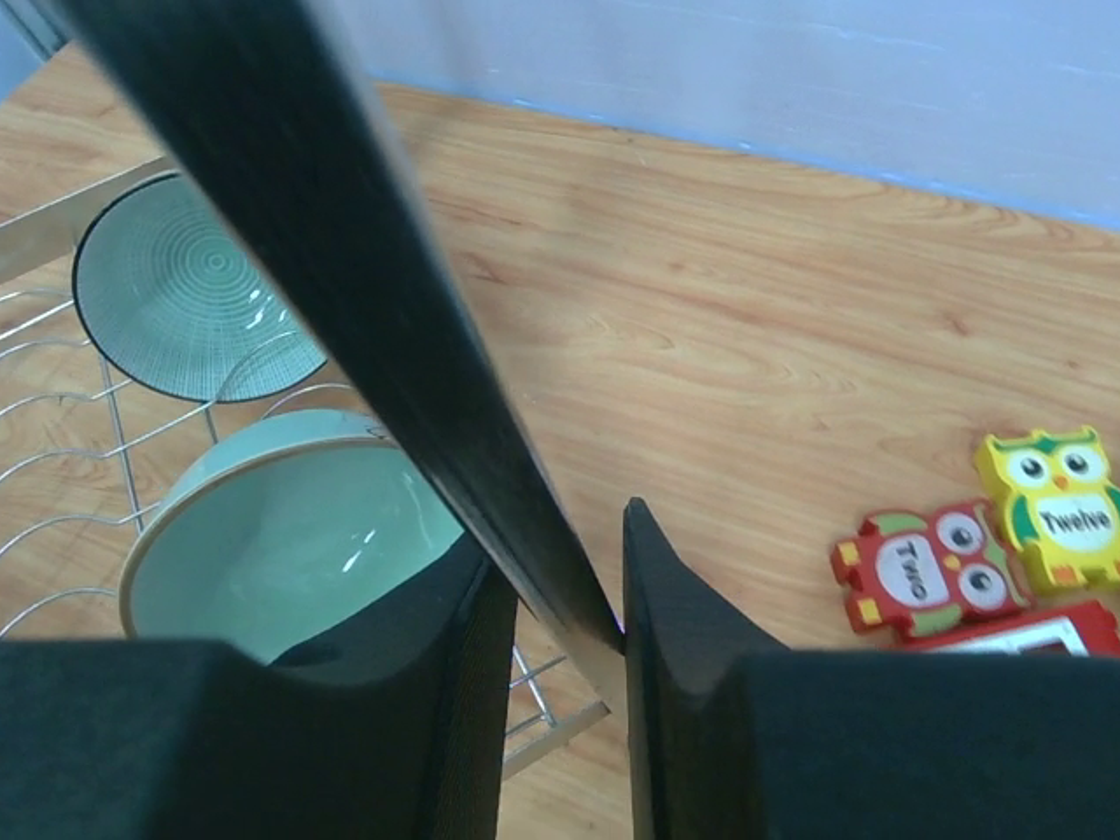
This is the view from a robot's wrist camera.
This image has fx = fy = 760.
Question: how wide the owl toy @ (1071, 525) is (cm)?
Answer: Roughly 5.5cm

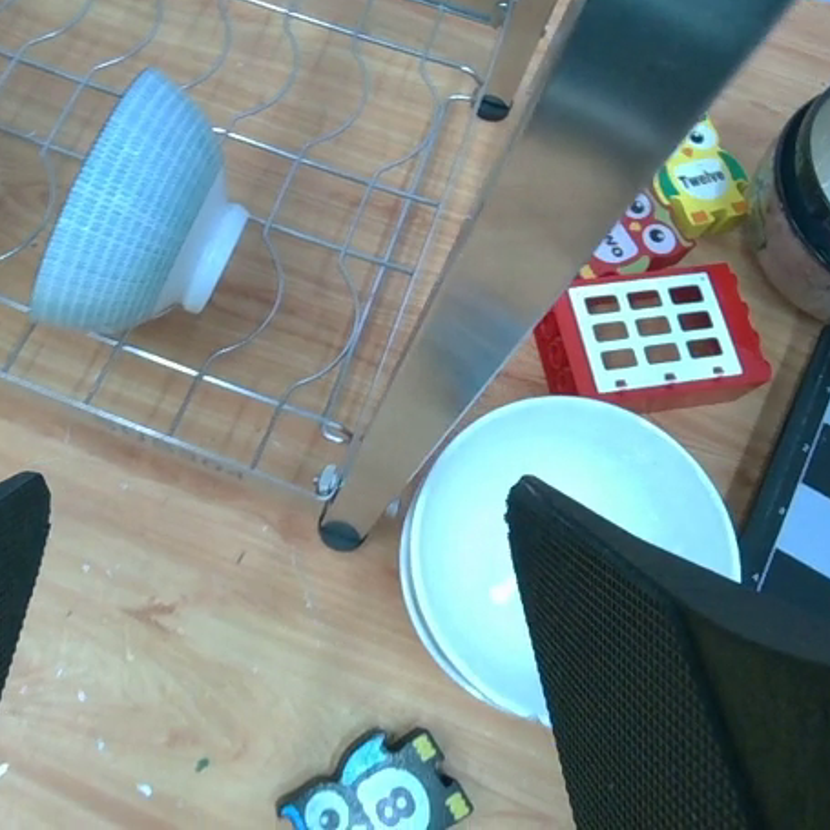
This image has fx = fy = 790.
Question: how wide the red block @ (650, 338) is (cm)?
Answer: Roughly 6.7cm

